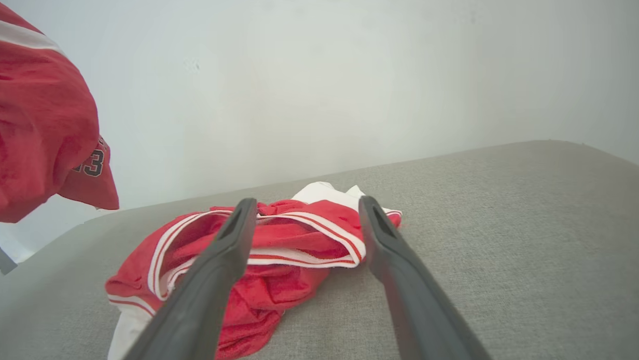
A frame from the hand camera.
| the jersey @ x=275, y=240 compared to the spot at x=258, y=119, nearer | jersey @ x=275, y=240 |
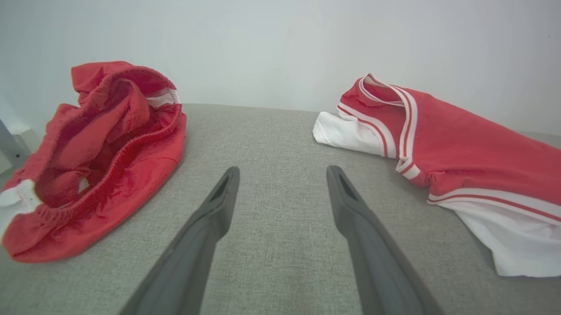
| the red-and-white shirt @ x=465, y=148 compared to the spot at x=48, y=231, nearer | spot at x=48, y=231 |
